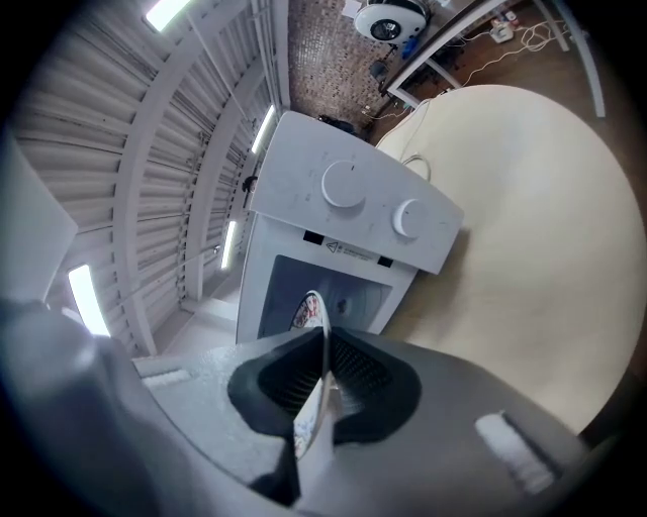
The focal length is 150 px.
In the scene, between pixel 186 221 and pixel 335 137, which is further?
pixel 186 221

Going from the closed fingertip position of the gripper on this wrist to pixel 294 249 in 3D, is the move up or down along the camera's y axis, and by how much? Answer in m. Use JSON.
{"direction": "up", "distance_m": 0.060}

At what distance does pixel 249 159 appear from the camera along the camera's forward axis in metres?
3.508

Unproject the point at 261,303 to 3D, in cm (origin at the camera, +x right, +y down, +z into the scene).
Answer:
(-8.3, 6.0, 17.9)

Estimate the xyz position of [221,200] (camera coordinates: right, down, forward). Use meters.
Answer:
(-2.561, -1.347, 3.154)

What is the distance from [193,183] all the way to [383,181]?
3181 millimetres

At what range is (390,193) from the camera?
0.435 feet

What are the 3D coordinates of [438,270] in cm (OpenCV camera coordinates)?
(14.8, 1.9, 18.0)

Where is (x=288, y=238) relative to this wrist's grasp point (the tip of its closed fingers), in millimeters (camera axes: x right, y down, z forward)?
(-34, -71, 48)

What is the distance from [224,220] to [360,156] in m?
4.636

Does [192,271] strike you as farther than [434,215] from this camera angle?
Yes

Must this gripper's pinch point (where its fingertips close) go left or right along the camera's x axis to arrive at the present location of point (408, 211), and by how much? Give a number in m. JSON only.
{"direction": "right", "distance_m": 0.084}

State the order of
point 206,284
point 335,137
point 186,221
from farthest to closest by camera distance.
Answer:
point 206,284
point 186,221
point 335,137

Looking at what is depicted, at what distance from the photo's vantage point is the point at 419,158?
296 mm

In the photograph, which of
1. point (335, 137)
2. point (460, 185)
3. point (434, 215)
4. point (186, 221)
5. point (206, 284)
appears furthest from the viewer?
point (206, 284)

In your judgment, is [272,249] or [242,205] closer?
[272,249]

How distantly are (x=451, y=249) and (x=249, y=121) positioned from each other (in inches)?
178.23

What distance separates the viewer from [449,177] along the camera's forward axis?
0.685 feet

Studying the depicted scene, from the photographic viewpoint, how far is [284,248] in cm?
15.9

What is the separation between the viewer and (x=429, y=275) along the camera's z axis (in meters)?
0.214

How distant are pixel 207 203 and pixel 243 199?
186.6cm

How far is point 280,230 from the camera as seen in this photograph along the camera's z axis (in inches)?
5.87

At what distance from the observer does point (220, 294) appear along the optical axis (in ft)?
10.825

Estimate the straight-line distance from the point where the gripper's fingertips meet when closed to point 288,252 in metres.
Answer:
0.087

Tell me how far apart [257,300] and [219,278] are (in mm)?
4606

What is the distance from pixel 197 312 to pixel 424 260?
3.734m

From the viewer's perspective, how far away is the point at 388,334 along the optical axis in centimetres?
25.4
